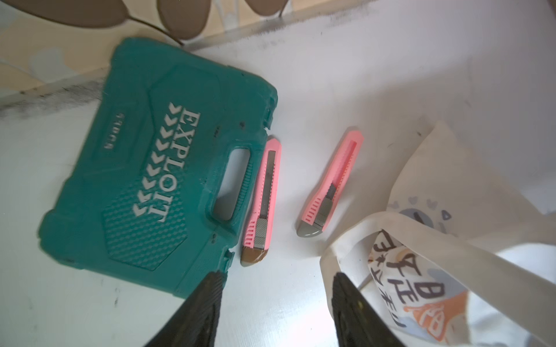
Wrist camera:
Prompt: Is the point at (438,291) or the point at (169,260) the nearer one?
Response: the point at (438,291)

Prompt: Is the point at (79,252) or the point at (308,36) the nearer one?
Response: the point at (79,252)

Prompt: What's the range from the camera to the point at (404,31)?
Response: 0.308 m

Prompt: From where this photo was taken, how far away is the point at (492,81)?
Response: 0.308 m

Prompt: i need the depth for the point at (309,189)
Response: 0.270 m

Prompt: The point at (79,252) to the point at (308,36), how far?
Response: 0.379 m

